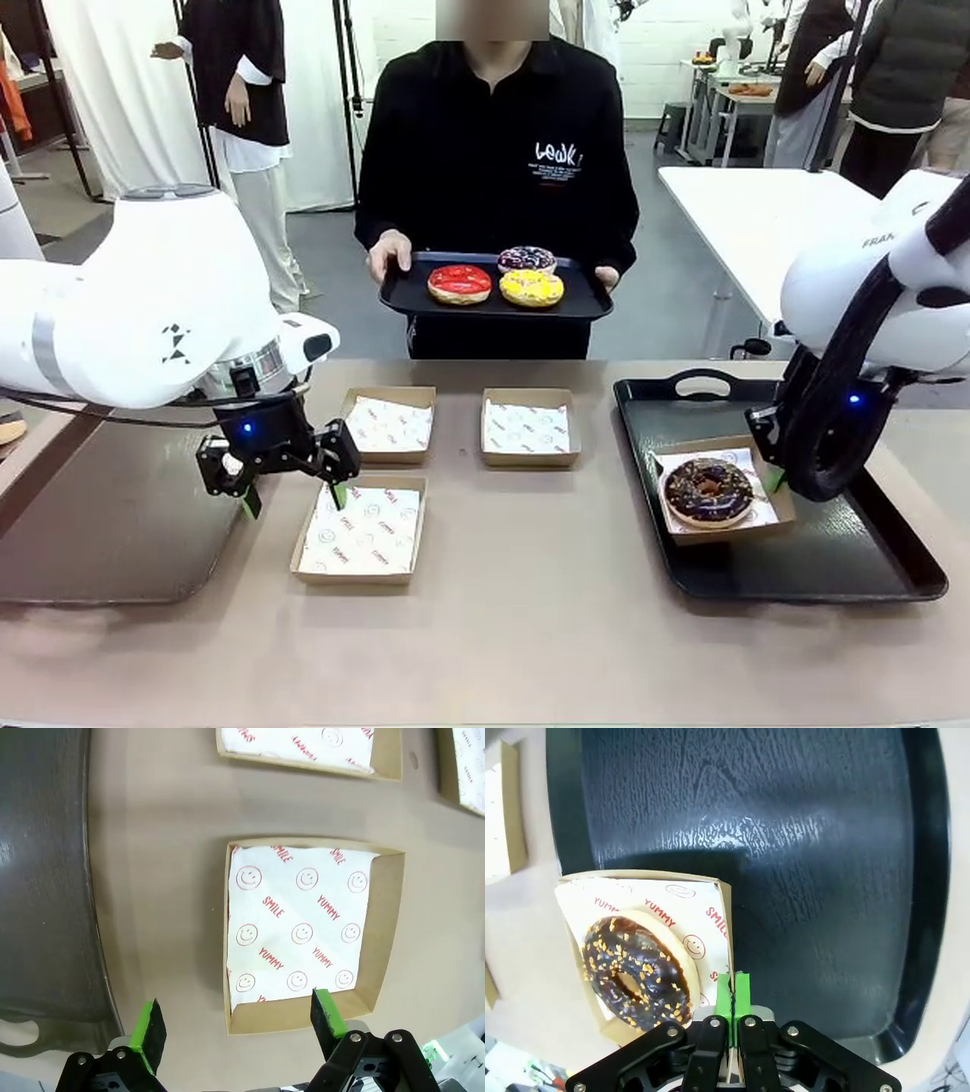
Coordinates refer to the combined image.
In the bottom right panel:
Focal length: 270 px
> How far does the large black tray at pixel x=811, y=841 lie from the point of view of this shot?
~6.9 in
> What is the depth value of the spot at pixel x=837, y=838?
~6.8 in
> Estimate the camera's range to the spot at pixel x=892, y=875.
~6.8 in
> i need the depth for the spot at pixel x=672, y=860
~7.7 in
